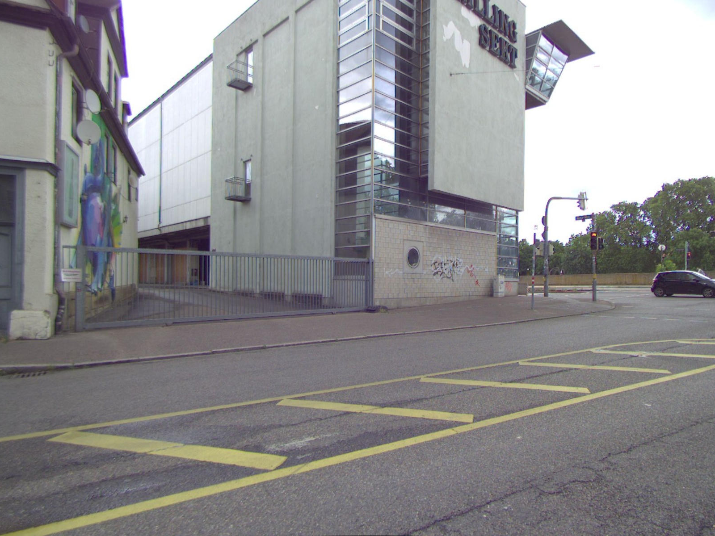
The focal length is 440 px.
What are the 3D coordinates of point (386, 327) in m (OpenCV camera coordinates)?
(0.78, 1.53, 11.73)

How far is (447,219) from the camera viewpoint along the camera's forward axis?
21.1m

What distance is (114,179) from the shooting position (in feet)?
60.2

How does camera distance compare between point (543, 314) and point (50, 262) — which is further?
point (543, 314)

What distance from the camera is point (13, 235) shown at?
9562 millimetres

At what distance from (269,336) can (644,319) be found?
10487 millimetres

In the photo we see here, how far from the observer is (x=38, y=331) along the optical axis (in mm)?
9516

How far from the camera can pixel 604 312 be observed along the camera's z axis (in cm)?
1462

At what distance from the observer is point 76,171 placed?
12.4 m

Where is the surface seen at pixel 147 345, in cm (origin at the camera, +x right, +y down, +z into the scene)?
(-422, 151, 903)

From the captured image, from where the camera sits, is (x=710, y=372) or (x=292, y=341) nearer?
(x=710, y=372)

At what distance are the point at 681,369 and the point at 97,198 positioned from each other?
1650 cm

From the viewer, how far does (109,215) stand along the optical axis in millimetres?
17337

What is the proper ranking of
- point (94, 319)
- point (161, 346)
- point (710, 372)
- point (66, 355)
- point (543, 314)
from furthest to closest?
point (543, 314) > point (94, 319) > point (161, 346) > point (66, 355) > point (710, 372)

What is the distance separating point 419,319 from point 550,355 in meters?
6.33

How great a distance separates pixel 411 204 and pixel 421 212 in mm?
969

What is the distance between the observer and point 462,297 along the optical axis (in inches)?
816

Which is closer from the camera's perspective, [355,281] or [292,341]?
[292,341]

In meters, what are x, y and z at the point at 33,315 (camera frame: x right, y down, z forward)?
(-6.81, 0.97, 9.54)

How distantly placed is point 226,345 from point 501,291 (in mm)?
17807

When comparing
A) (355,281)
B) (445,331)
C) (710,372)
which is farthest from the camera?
(355,281)

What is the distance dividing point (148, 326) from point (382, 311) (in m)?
7.54

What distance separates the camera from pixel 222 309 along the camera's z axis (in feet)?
51.4
